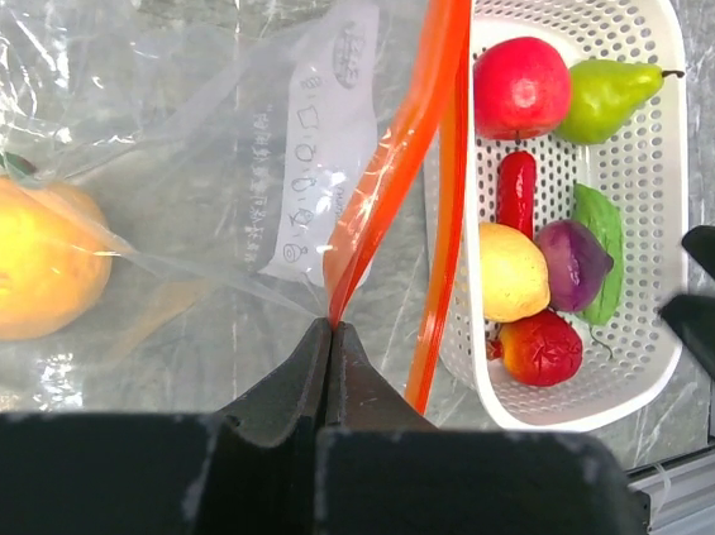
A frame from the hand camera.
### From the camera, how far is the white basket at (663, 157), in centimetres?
about 42.9 cm

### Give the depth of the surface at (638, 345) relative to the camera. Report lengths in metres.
about 0.452 m

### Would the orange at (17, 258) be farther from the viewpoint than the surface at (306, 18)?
no

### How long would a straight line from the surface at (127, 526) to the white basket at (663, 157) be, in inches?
about 19.7 in

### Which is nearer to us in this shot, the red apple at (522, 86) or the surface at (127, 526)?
the surface at (127, 526)

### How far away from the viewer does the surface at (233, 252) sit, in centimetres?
about 33.8 cm

